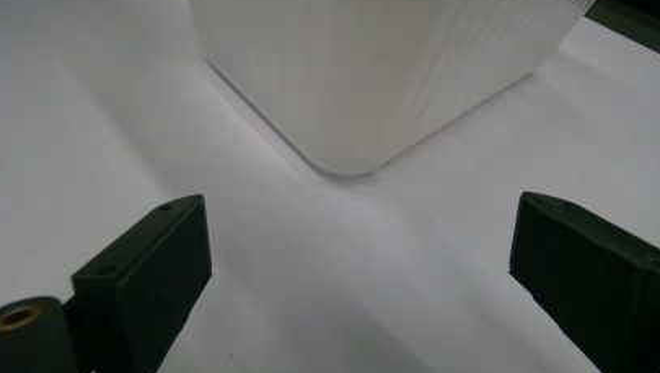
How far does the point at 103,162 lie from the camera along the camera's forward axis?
0.15 metres

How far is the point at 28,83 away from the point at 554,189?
11.10 inches

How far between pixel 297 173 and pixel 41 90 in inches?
5.14

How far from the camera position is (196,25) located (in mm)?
185

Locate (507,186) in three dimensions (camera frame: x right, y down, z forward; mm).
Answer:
(98, 0, 194)

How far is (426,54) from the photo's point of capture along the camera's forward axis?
0.12 m

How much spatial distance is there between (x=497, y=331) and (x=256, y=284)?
98 millimetres

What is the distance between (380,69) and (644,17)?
1.68 m

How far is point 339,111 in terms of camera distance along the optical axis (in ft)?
0.44

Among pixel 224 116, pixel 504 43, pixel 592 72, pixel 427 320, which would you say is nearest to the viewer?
pixel 427 320

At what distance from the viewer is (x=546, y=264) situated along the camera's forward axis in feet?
0.24

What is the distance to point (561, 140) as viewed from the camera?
230 mm

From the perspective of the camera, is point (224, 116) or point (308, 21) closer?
point (308, 21)

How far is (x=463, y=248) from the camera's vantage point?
0.537 feet

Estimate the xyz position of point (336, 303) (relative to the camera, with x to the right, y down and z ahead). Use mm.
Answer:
(3, 45, 136)

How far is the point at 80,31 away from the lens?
201 millimetres

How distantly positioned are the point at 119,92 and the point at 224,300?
0.407 ft

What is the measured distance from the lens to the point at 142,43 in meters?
0.21

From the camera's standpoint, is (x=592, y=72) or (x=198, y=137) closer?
(x=198, y=137)

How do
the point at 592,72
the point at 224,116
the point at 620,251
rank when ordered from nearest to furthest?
1. the point at 620,251
2. the point at 224,116
3. the point at 592,72

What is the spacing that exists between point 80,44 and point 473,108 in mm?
237

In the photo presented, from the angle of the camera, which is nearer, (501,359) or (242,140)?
(501,359)

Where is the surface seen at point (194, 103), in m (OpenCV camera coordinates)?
(-0.071, -0.044, 0.185)
